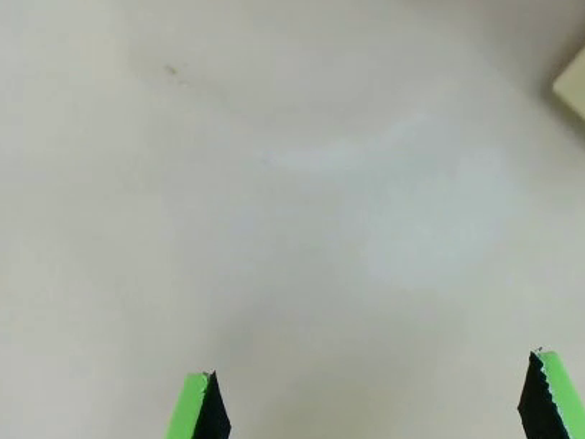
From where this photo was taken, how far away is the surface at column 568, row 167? approx. 13.3 inches
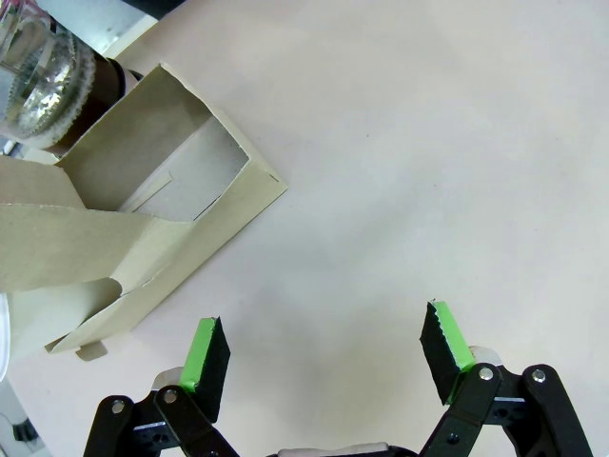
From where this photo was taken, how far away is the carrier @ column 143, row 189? approx. 10.2 inches
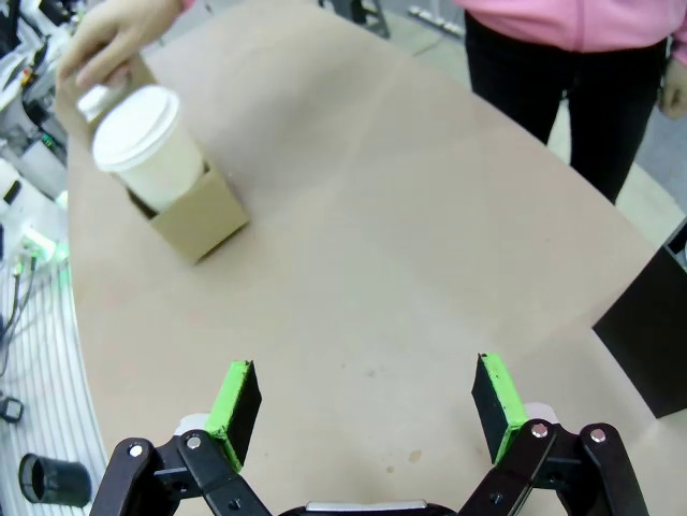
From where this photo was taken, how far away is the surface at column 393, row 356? approx. 13.0 inches
